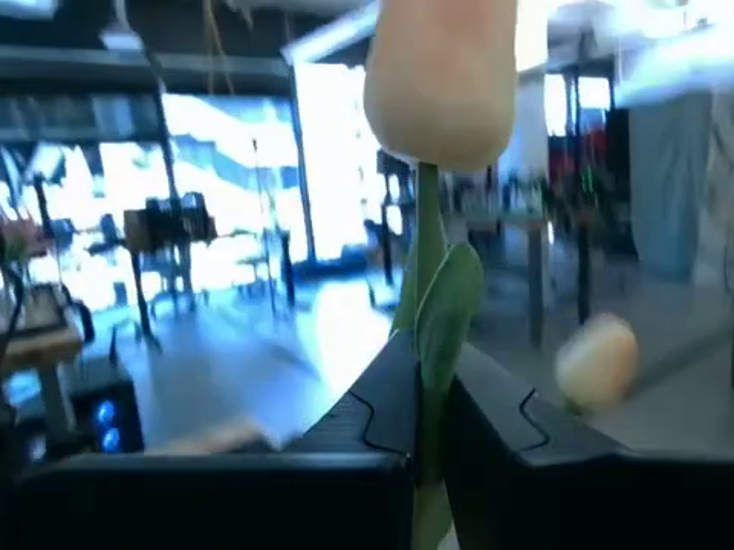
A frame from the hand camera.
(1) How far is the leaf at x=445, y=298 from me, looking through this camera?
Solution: 8.4cm
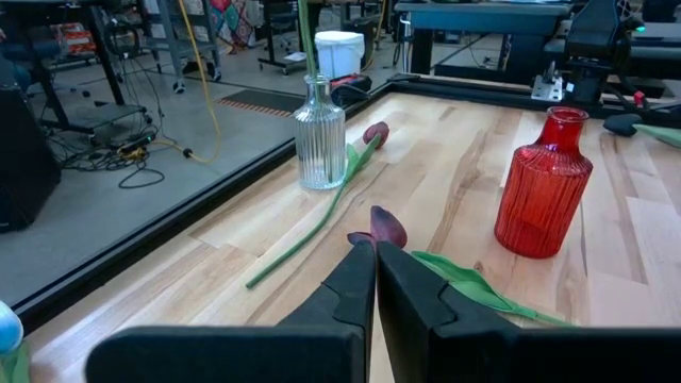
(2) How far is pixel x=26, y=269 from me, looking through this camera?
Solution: 152.7cm
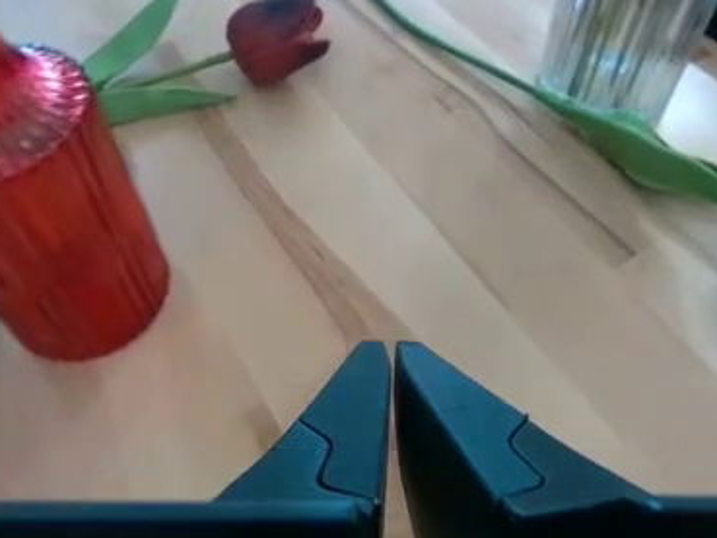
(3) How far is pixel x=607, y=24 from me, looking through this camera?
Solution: 24.3cm
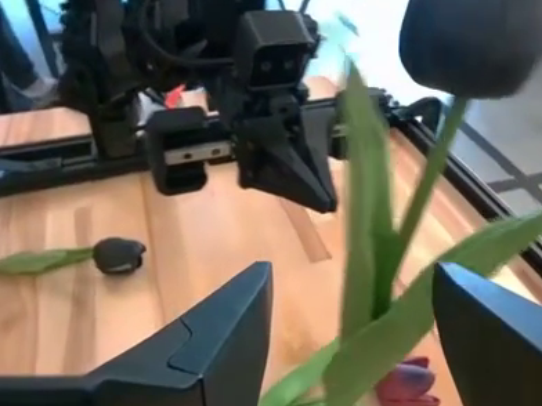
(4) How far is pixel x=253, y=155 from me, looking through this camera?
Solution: 31.8cm
